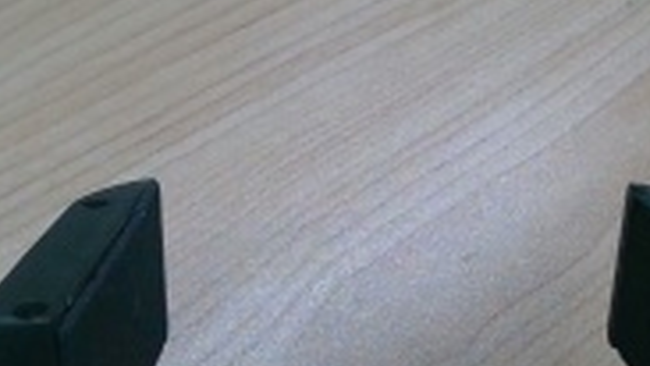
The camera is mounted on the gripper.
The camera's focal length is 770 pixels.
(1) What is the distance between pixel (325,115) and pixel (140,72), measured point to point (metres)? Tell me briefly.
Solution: The straight-line distance between pixel (325,115) and pixel (140,72) is 0.04 metres.
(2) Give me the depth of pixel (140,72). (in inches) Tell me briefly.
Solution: From where the picture was taken, pixel (140,72) is about 7 inches away.
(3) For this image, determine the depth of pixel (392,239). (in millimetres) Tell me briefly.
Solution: From the viewpoint of this photo, pixel (392,239) is 141 millimetres away.
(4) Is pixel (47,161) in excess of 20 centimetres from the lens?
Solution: No.
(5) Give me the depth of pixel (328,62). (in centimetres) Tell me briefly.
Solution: In camera coordinates, pixel (328,62) has a depth of 17 centimetres.
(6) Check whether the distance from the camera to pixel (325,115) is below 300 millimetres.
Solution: Yes.
